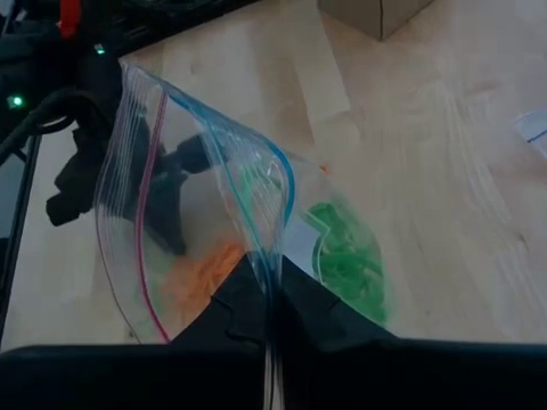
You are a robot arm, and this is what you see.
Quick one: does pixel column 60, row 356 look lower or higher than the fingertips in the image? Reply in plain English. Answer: Pixel column 60, row 356 is lower in the image.
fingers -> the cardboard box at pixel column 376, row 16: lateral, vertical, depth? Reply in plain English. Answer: 5.6 inches right, 4.2 inches up and 12.7 inches forward to reach the cardboard box.
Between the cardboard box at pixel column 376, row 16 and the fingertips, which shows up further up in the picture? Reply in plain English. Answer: In the picture, the cardboard box at pixel column 376, row 16 appears further up.
